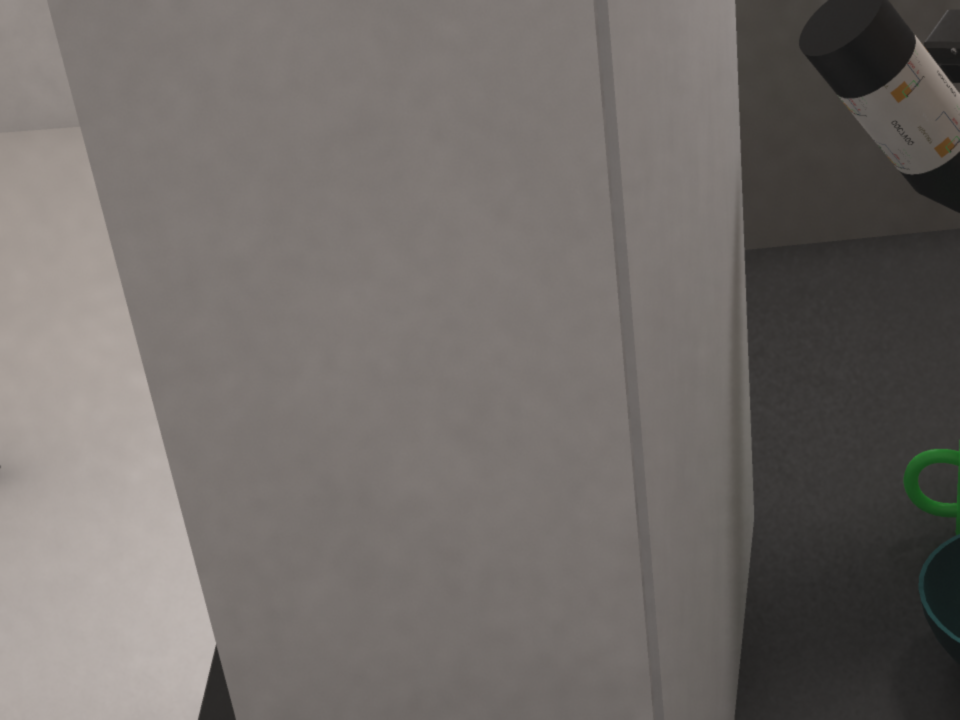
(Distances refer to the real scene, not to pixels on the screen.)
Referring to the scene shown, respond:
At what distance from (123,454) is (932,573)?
1.73m

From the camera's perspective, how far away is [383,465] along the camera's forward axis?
0.58 m

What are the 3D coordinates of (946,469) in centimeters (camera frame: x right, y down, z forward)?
(35.4, 8.3, 117.8)

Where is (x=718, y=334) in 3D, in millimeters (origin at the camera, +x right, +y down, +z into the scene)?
(131, -14, 856)

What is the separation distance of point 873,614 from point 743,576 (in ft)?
0.30

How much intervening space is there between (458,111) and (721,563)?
452 mm

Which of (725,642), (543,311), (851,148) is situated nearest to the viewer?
(543,311)

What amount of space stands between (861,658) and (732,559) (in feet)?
0.42

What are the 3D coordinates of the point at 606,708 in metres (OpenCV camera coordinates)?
(0.050, 0.139, 0.620)

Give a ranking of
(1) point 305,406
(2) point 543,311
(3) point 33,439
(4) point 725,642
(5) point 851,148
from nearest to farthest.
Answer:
(2) point 543,311 → (1) point 305,406 → (4) point 725,642 → (5) point 851,148 → (3) point 33,439

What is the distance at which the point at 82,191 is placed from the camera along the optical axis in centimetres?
349.3

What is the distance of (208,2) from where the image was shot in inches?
19.62

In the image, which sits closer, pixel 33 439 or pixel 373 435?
pixel 373 435

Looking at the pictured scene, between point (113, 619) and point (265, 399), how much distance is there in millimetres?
1648

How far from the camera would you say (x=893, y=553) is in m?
1.10

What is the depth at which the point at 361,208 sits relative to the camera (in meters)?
0.53

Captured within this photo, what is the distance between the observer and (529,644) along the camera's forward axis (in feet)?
2.00

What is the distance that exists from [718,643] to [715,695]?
0.03 m

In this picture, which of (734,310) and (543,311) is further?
(734,310)

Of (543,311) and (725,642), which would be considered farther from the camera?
(725,642)

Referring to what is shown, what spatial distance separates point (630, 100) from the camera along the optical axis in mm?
525

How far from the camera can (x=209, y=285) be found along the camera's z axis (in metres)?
0.56

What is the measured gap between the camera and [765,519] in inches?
45.31
